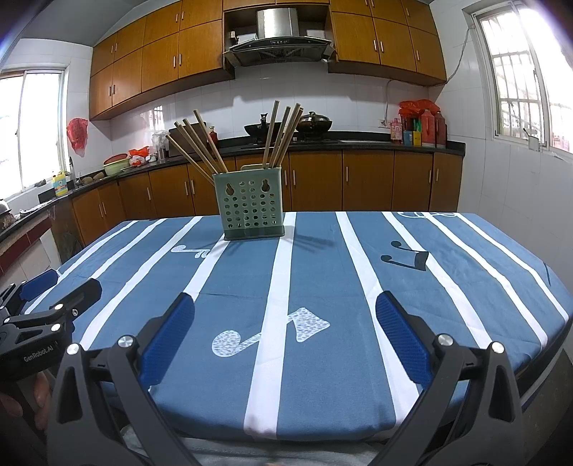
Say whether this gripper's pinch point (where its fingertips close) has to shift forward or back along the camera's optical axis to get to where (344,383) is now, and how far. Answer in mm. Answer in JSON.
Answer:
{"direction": "forward", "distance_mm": 34}

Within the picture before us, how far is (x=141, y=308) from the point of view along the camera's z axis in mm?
257

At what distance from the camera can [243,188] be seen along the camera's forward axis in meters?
0.41

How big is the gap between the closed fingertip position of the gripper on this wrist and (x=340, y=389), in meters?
0.12

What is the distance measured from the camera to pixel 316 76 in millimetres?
1657

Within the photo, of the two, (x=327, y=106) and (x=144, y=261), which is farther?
(x=327, y=106)

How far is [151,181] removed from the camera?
1.50 metres

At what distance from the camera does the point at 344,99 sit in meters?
1.74

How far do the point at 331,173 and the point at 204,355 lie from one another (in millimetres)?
1474

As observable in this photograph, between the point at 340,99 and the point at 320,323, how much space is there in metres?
2.08

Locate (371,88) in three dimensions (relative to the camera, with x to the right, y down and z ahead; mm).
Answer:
(835, -1404, 1677)

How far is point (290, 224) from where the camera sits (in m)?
0.51

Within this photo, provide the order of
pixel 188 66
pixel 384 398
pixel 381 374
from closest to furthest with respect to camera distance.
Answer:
1. pixel 384 398
2. pixel 381 374
3. pixel 188 66

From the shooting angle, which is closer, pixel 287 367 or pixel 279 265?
pixel 287 367

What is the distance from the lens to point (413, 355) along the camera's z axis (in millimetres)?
68

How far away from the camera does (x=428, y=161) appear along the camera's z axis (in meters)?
1.42

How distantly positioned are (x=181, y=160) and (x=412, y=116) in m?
2.06

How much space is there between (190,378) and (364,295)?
234mm

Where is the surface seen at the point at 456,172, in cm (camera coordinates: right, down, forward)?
(148.9, -53.3, 143.9)

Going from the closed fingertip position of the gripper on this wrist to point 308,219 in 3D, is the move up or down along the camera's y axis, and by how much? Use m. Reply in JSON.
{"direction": "up", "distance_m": 0.072}

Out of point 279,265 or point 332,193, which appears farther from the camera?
point 332,193

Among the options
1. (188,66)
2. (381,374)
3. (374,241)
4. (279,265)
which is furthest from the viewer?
(188,66)

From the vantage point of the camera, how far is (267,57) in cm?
143.7

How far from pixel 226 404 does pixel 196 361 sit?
0.06 meters

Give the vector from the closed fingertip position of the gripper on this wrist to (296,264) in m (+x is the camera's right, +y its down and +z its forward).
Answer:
(0.017, 0.013, 0.229)

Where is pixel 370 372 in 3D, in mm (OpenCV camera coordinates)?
(82, 133, 170)

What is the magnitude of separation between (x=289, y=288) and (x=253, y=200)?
196 millimetres
